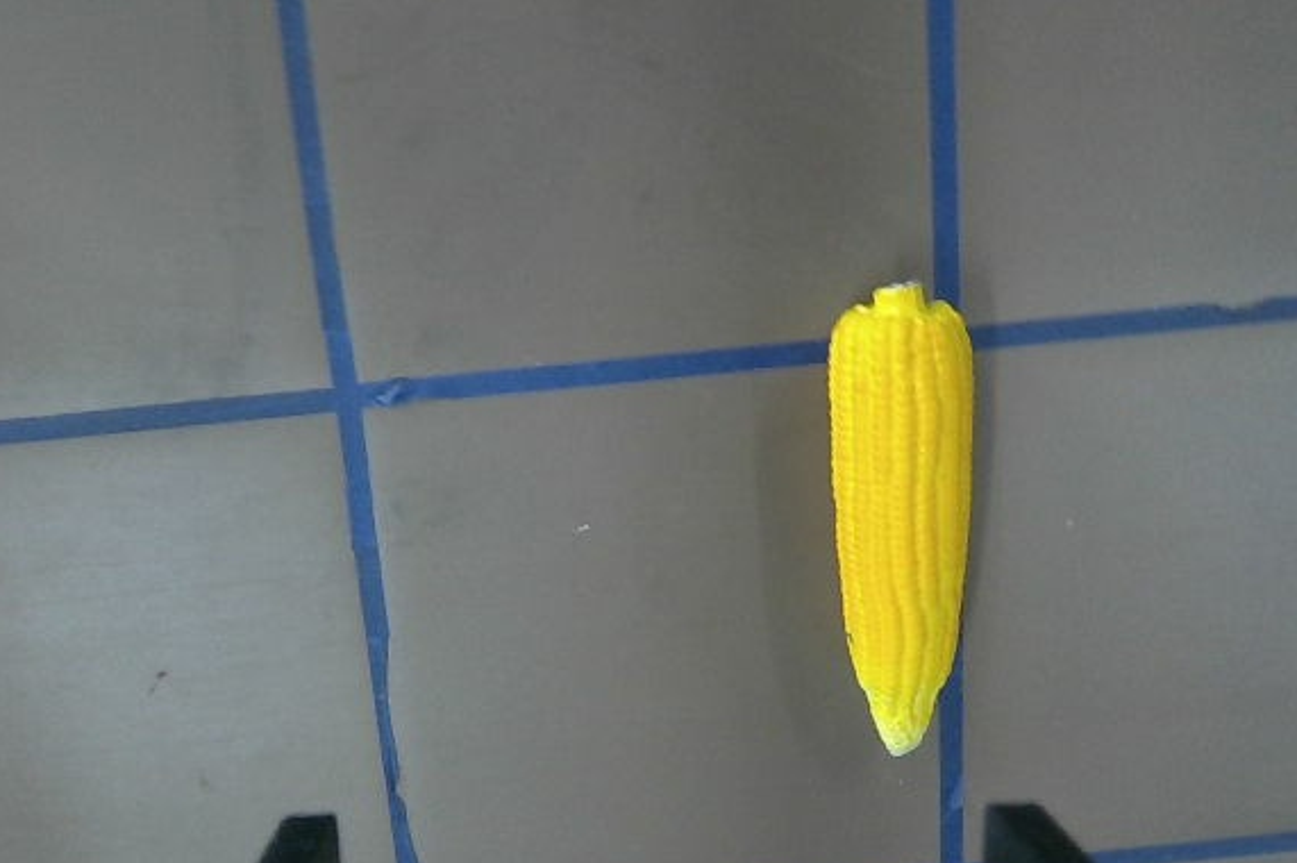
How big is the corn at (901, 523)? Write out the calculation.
True size ≈ 18.7 cm
Edges: (901, 285), (901, 755)
Size in the image = 755 − 285 = 470 px
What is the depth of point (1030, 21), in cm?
38.7
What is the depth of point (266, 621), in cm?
43.8
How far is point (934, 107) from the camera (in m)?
0.393
